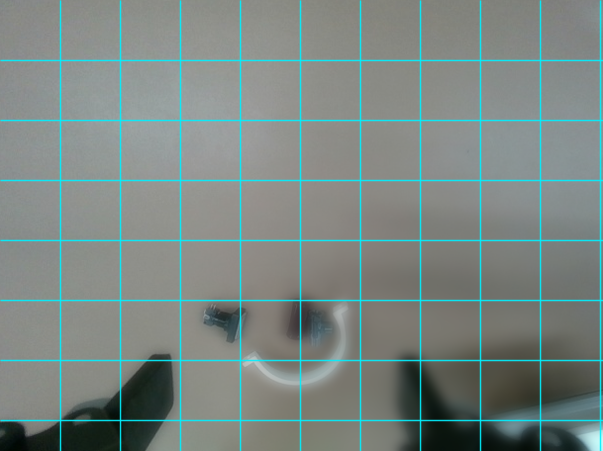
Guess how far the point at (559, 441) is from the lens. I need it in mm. around 91 mm
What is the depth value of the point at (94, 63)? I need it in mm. around 576 mm
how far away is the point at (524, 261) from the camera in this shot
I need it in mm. around 615 mm
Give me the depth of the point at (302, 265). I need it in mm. around 621 mm
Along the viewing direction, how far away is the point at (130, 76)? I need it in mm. around 578 mm
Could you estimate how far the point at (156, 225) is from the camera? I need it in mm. around 614 mm
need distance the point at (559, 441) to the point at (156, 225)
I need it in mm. around 602 mm
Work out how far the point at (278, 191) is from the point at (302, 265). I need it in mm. around 125 mm
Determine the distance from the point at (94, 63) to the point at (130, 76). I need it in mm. around 55 mm
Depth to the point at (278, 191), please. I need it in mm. around 603 mm
